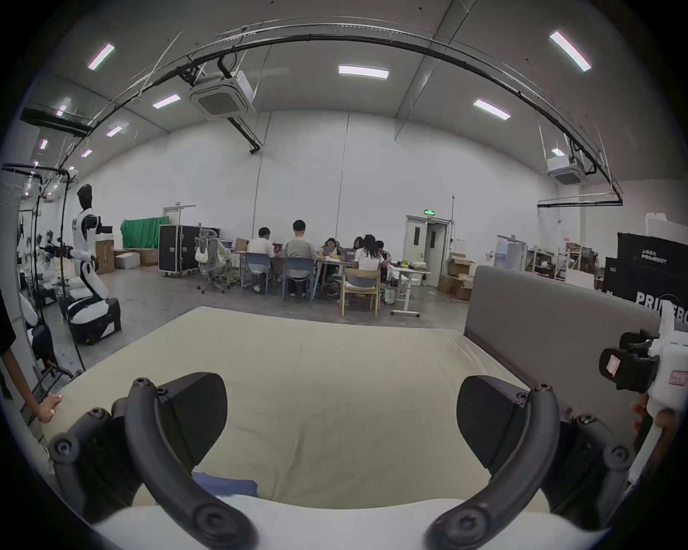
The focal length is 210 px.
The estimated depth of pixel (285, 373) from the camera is 0.76 m.
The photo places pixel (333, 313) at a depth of 3.08 m.
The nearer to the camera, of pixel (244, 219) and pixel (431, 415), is pixel (431, 415).
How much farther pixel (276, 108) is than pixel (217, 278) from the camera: 1.29 m.
